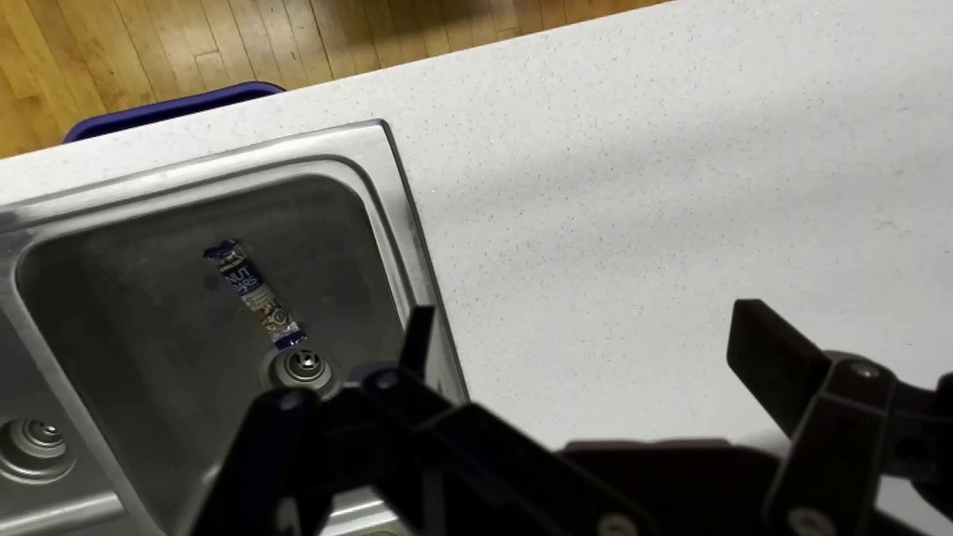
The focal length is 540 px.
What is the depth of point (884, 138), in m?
0.593
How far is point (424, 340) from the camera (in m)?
0.137
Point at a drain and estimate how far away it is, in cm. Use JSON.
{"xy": [38, 458], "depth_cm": 73.3}
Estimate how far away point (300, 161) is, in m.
0.530
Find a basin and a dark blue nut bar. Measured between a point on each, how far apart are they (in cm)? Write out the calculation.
Basin: at (144, 358), depth ≈ 70.6 cm
Dark blue nut bar: at (229, 257), depth ≈ 66.9 cm
Offset in the image plane ≈ 18.3 cm
Depth offset = 70.6 - 66.9 = 3.7 cm
Distance = √(offset in the image plane² + depth offset²) = √(18.3² + 3.7²) = 18.7 cm
